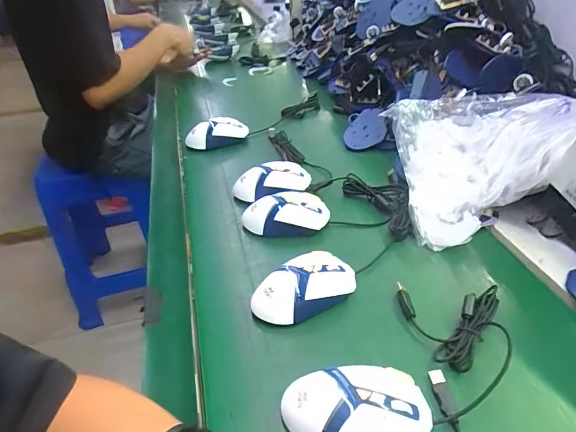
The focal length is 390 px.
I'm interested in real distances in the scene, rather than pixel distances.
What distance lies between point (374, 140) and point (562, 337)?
0.447m

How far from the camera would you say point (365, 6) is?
1084 millimetres

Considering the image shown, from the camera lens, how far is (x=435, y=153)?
0.625m

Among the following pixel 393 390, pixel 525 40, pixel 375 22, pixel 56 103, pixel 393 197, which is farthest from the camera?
pixel 56 103

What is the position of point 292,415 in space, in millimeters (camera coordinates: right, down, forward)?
(4, 167, 326)

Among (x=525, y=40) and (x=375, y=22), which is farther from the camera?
(x=375, y=22)

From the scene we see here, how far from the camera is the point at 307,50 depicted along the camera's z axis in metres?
1.296

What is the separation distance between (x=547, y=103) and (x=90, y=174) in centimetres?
115.1

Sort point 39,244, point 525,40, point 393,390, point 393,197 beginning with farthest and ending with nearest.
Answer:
1. point 39,244
2. point 525,40
3. point 393,197
4. point 393,390

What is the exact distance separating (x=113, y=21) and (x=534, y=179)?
2030 mm

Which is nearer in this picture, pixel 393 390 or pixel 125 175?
pixel 393 390

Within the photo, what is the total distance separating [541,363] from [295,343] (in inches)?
13.40

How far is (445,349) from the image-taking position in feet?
1.281

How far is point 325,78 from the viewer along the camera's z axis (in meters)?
1.117

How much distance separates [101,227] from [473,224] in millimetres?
1688

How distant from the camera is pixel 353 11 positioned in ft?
3.836

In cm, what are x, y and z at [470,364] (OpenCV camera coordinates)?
(17.3, 14.1, 37.1)

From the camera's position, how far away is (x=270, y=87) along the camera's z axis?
129.9cm

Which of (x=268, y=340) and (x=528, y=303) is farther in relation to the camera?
(x=528, y=303)

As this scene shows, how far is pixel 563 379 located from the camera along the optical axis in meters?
0.489

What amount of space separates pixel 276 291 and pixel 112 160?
0.898 meters

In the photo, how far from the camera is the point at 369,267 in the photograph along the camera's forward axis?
19.57 inches

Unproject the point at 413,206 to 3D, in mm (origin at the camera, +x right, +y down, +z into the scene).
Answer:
(176, -13, 550)
